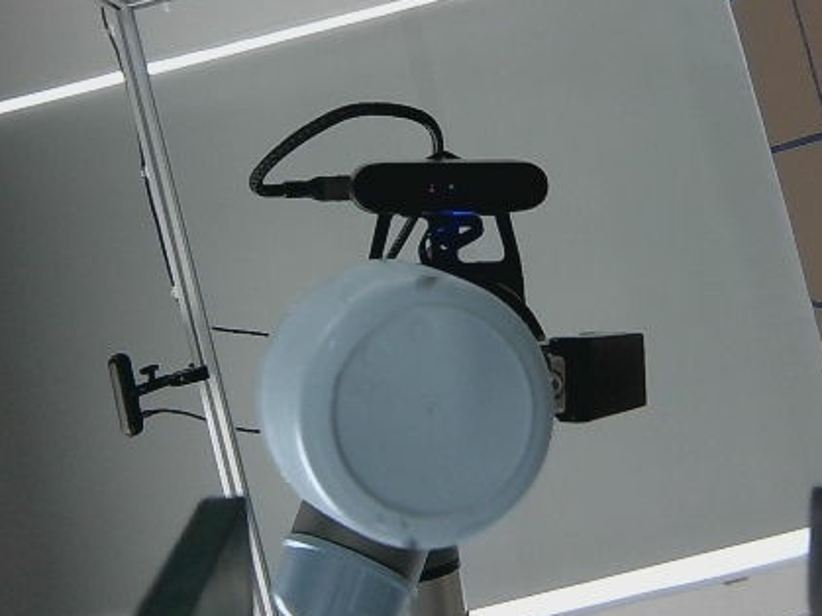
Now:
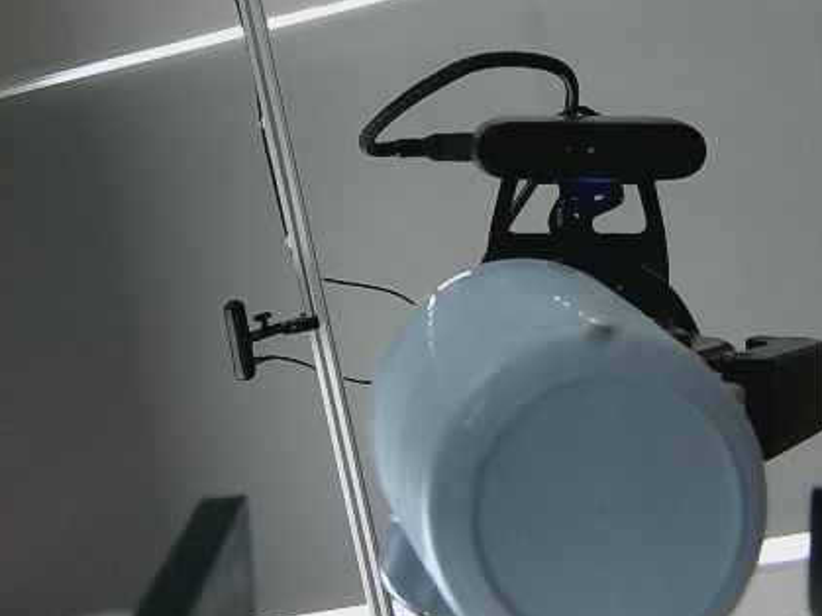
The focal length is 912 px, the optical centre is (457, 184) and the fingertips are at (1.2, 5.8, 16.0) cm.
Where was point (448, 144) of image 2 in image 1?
[329, 186]
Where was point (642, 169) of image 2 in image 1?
[498, 202]
